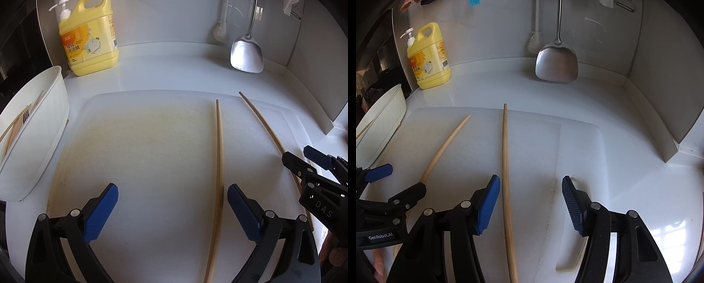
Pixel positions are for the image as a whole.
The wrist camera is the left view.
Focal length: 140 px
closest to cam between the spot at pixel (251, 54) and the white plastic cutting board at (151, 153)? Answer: The white plastic cutting board at (151, 153).
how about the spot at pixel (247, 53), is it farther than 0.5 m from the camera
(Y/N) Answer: N.
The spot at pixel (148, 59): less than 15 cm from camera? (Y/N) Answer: N.
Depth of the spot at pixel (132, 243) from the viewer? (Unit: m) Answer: Roughly 0.086 m.
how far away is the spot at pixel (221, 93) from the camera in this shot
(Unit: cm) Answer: Roughly 21.3 cm.
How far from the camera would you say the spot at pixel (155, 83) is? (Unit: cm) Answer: Roughly 22.5 cm.
